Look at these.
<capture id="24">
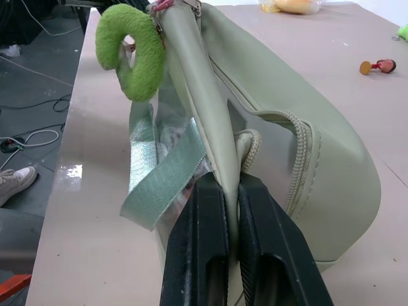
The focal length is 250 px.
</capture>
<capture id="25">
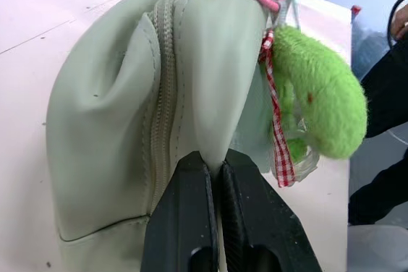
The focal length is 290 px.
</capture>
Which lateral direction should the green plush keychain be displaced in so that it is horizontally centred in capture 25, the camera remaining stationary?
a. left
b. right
a.

